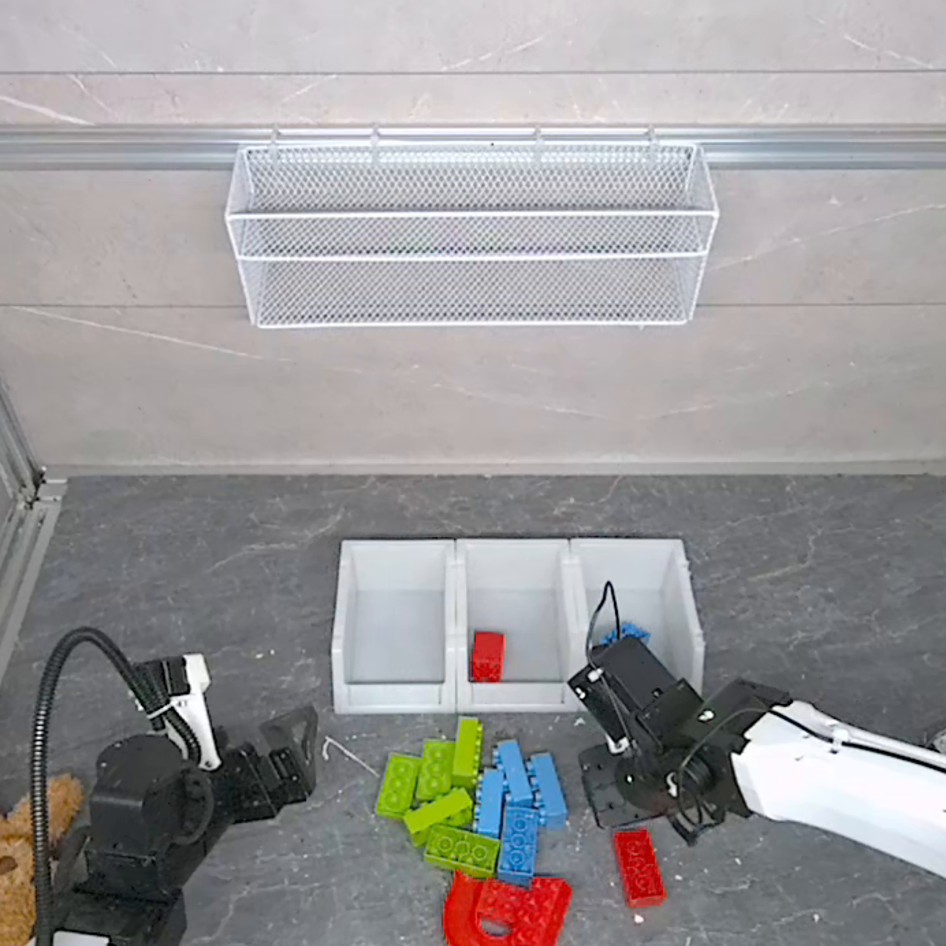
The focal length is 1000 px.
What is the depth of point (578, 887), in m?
0.90
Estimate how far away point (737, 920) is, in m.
0.88
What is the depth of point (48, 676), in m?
0.63
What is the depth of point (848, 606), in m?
1.11
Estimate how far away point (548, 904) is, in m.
0.85
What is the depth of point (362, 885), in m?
0.90
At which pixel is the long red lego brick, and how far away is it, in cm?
(639, 863), 90.2 cm
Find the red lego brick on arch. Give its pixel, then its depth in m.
(537, 909), 0.861 m
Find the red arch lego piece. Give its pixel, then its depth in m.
(470, 942), 0.863 m
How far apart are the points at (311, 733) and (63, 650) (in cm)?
24.2
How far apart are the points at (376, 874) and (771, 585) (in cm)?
54.5
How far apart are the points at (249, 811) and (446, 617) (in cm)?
30.4
